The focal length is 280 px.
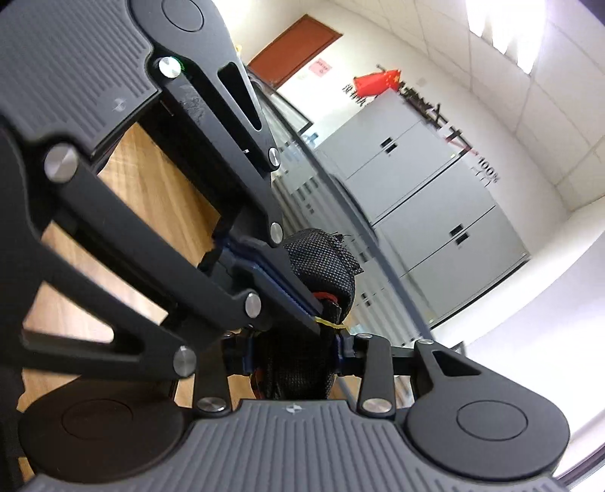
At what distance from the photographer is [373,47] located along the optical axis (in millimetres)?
3352

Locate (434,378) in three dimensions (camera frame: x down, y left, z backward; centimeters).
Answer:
(3.2, -3.9, -6.6)

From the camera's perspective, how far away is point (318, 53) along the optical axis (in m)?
3.792

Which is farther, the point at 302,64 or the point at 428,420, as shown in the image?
the point at 302,64

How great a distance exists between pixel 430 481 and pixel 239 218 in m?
0.086

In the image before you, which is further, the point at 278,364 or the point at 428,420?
the point at 278,364

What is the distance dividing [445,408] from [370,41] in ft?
16.289

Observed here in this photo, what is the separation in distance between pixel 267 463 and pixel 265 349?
0.238ft

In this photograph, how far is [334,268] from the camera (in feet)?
0.412

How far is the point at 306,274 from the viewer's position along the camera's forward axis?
0.405 ft

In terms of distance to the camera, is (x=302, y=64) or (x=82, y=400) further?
(x=302, y=64)

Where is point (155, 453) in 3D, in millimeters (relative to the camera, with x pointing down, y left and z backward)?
(36, 26, -40)

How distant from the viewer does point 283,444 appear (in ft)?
0.152

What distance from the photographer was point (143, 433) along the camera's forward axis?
4.5 cm

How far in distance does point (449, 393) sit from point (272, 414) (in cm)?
4.4

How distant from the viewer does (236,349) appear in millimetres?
100

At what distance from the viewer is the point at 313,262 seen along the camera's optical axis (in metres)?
0.125
